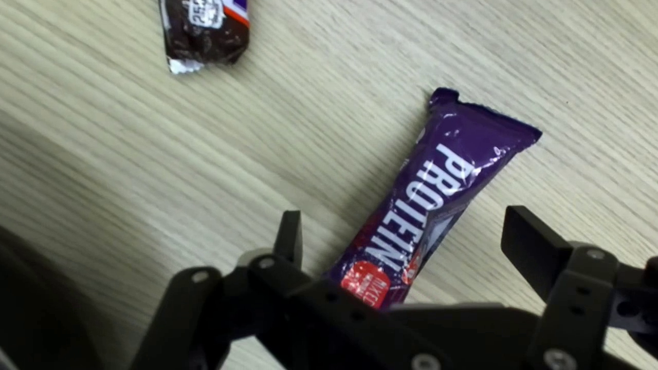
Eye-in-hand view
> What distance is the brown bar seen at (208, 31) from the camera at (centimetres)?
14.2
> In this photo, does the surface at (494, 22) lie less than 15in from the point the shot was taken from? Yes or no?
Yes
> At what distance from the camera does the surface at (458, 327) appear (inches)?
3.4
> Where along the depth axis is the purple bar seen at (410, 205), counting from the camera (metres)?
0.154
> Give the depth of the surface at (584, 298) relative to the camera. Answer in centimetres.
8.6
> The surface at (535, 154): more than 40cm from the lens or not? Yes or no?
No
